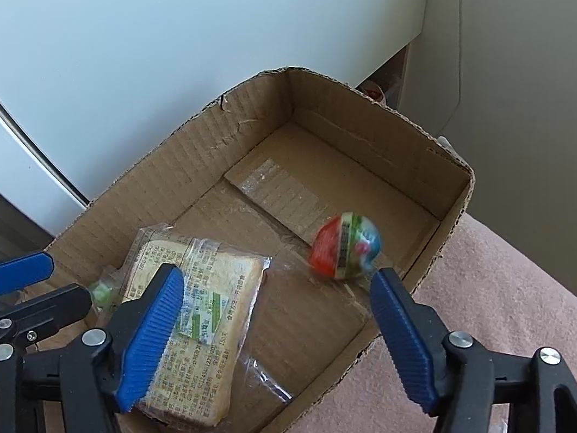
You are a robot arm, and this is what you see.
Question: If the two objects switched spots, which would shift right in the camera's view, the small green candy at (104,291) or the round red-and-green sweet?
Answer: the small green candy

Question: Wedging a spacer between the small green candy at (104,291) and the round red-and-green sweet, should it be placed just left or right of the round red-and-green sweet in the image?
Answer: left

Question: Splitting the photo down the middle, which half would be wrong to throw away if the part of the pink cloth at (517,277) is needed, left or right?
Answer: right

